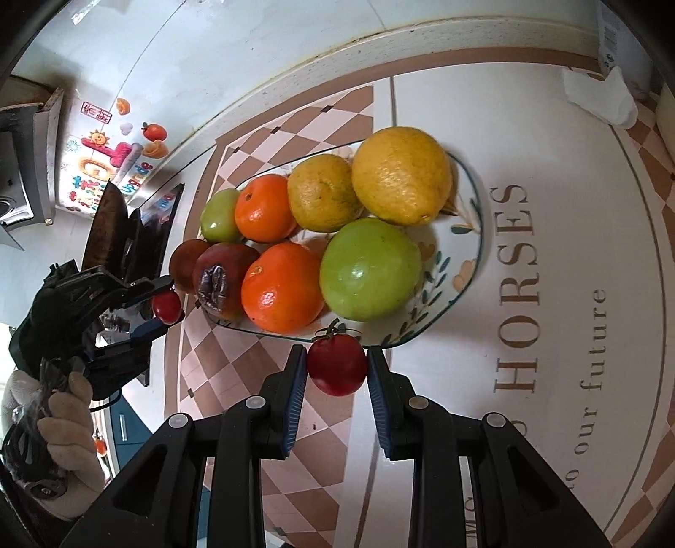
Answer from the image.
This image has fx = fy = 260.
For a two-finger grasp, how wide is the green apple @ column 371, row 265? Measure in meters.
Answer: 0.05 m wide.
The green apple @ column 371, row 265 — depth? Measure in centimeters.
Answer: I'd say 13 cm.
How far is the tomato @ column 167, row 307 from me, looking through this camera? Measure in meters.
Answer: It's about 0.19 m away.
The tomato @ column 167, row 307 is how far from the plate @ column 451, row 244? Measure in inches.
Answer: About 9 in, straight-line.
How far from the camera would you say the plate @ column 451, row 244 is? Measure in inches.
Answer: Looks like 6 in.
